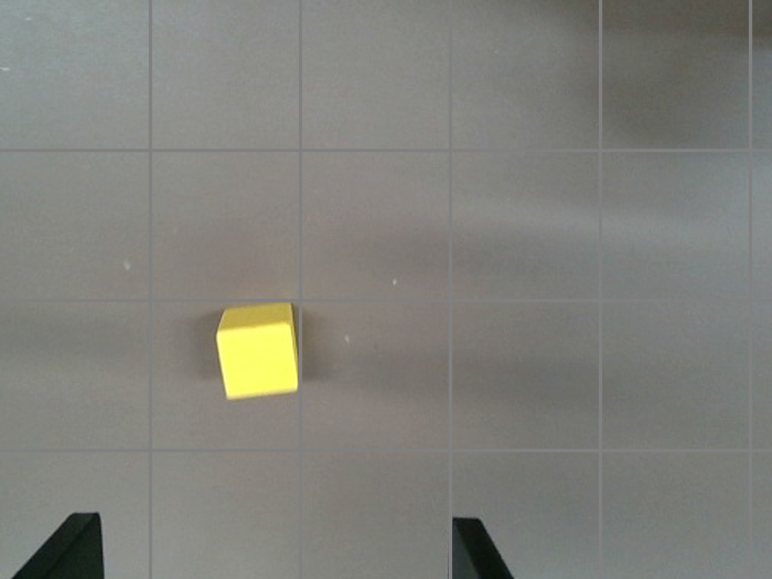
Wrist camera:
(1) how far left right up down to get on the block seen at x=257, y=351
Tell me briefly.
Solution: 1.1 in left and 0.4 in up in the gripper frame.
